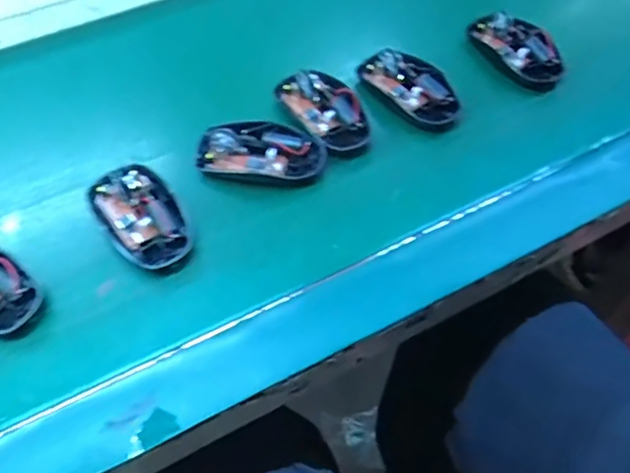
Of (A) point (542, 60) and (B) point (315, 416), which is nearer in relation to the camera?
(A) point (542, 60)

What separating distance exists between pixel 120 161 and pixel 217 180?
854 millimetres

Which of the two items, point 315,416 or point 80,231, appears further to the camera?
point 315,416

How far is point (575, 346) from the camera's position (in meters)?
0.473

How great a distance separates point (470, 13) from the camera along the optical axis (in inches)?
35.89

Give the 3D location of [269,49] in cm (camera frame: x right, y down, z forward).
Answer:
(-9.9, -40.4, 117.5)

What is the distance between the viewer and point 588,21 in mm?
680

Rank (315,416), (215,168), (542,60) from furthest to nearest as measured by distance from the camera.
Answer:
(315,416), (542,60), (215,168)

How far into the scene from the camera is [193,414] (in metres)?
0.340

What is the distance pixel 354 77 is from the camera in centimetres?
50.5

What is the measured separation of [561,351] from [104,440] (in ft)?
1.196

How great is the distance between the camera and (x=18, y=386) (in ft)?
1.124

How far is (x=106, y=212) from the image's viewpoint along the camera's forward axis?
1.379 ft

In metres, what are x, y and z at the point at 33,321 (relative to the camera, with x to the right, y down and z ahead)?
(-0.196, 0.059, 0.369)

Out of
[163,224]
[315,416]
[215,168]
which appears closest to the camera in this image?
[163,224]

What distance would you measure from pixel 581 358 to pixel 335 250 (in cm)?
23.0

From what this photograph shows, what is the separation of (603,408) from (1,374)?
0.446 meters

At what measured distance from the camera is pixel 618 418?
0.442 meters

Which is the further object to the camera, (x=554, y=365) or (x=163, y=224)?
(x=554, y=365)

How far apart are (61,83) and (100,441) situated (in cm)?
87.2

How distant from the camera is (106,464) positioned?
0.320m

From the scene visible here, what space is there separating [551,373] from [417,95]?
26.0cm

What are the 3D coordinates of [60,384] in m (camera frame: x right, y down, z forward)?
(-0.169, 0.098, 0.353)
